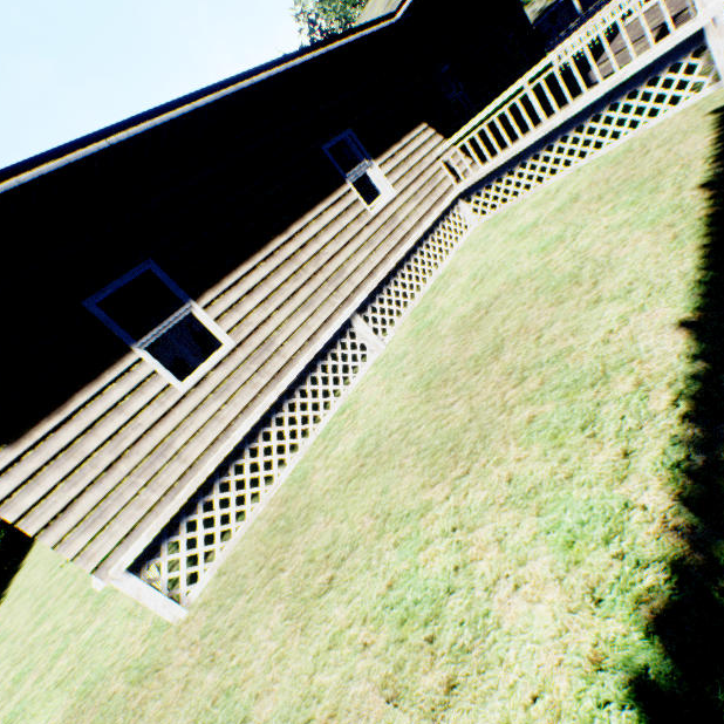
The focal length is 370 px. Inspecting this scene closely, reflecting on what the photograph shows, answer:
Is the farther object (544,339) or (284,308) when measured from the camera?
(284,308)

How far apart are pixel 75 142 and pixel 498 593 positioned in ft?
17.4

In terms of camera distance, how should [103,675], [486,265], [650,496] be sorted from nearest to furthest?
1. [650,496]
2. [103,675]
3. [486,265]

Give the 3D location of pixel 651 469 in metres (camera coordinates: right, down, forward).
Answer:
(1.76, 0.65, 2.26)

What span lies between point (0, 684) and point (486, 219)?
1448cm

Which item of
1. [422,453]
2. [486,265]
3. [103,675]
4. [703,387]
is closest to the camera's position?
[703,387]

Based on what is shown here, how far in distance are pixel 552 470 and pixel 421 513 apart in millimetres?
1166

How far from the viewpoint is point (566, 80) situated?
12.2m

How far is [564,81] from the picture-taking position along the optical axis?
1243 cm

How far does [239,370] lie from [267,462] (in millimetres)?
2127

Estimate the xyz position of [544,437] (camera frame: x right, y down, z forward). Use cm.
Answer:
(147, 61, 300)

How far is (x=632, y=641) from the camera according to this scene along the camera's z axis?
1736 millimetres

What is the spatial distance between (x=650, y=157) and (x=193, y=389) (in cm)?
762

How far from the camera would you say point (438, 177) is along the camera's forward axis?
9159 millimetres

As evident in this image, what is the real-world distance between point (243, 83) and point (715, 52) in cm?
710

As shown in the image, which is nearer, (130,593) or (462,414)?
(462,414)

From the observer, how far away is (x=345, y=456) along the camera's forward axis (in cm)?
503

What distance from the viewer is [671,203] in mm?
4341

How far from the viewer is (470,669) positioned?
210cm

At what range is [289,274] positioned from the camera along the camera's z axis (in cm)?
634

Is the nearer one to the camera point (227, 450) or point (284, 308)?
point (227, 450)

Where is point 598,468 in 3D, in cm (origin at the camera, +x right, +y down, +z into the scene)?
(159, 71, 249)

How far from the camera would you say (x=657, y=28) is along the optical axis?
26.0 feet
